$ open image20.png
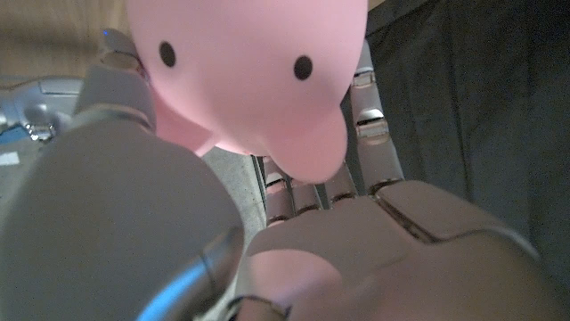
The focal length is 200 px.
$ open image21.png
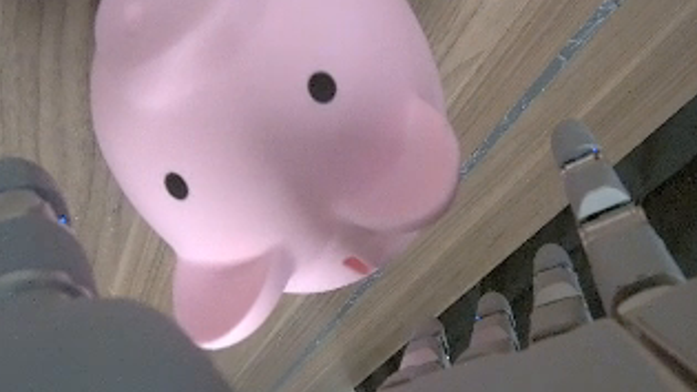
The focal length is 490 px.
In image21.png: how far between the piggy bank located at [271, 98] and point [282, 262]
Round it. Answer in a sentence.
That's roughly 4 cm.

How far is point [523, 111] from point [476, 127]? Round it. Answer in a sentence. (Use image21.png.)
I get 4 cm.

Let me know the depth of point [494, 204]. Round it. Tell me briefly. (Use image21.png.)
Maybe 50 cm.

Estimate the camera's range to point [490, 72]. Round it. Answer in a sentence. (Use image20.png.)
It's roughly 40 cm from the lens.

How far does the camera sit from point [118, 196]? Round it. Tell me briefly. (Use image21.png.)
Around 27 cm.

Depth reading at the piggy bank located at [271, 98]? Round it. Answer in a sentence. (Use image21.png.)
It's roughly 14 cm from the lens.

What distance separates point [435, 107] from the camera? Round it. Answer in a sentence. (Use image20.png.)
I'd say 47 cm.

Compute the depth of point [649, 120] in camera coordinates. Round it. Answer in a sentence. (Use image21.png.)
Its depth is about 49 cm.

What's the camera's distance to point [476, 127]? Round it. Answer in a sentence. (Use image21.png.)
That's 37 cm.

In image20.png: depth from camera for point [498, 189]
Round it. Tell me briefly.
44 cm, roughly.

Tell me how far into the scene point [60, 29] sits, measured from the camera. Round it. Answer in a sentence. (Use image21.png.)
It's about 20 cm away.

